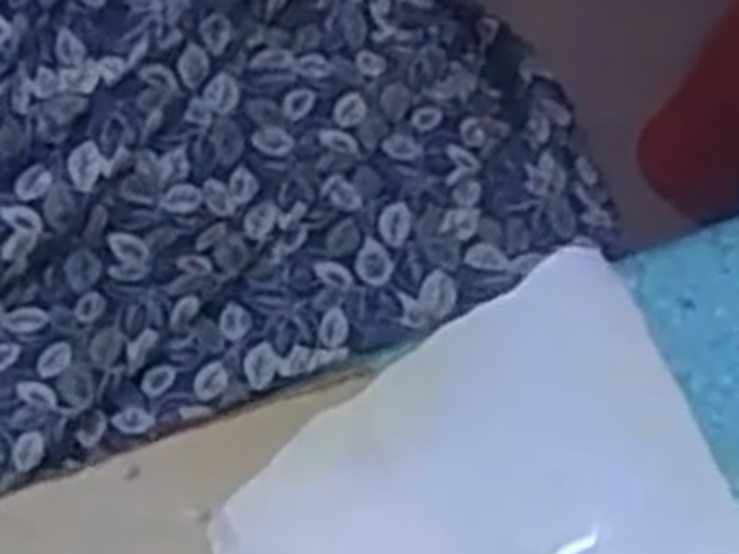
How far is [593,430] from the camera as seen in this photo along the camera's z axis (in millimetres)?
289

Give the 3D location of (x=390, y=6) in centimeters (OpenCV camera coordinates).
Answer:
(0.8, -9.9, 53.2)

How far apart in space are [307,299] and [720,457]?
213mm

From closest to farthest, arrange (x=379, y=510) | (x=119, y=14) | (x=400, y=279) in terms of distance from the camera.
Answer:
1. (x=379, y=510)
2. (x=119, y=14)
3. (x=400, y=279)

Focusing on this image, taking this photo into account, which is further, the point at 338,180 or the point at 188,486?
the point at 338,180

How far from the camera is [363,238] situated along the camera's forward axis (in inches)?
19.10

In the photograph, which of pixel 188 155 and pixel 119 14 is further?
pixel 188 155

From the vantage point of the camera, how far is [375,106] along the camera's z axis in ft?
1.635

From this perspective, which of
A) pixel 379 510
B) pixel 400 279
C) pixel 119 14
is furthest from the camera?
pixel 400 279

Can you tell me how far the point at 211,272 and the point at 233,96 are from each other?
64mm

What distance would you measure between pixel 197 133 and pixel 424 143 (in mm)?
78

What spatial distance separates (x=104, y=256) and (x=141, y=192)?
0.081 ft

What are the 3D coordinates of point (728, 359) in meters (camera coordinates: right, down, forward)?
(0.075, 0.017, 0.302)

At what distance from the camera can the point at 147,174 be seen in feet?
1.576

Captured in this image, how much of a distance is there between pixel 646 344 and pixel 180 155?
0.228 meters

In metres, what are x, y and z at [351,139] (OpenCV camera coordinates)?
(-0.006, -0.047, 0.492)

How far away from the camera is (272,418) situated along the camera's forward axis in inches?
11.54

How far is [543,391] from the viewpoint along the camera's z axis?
0.293 metres

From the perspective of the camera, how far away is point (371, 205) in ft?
1.600

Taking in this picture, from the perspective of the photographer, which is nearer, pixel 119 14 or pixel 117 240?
pixel 119 14

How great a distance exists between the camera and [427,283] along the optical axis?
1.579ft

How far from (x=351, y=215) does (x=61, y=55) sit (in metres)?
0.114

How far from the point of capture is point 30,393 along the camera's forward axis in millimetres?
455
